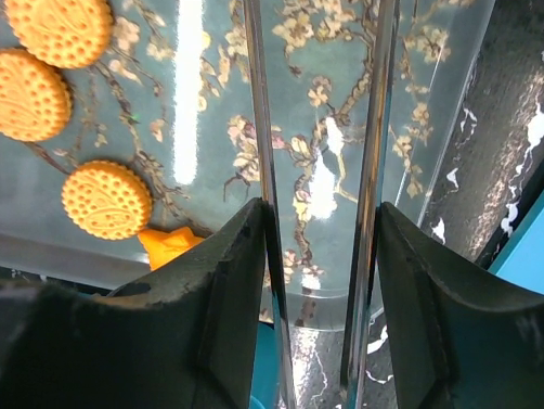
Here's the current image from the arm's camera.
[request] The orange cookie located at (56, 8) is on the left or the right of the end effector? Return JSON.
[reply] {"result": "left"}
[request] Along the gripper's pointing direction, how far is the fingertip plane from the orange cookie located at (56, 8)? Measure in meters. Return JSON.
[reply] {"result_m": 0.093}
